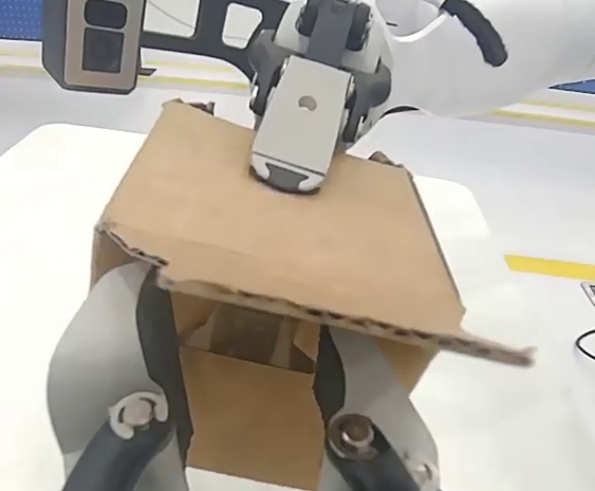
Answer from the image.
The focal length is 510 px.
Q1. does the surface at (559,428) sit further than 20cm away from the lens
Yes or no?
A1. Yes

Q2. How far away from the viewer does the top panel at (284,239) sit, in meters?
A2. Estimated at 0.114m.

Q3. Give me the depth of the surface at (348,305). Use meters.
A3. Estimated at 0.096m.

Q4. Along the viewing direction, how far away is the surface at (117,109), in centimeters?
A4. 253.5cm or so.

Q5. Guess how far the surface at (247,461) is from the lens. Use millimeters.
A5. Looks like 147mm.

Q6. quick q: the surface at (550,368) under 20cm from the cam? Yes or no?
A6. No

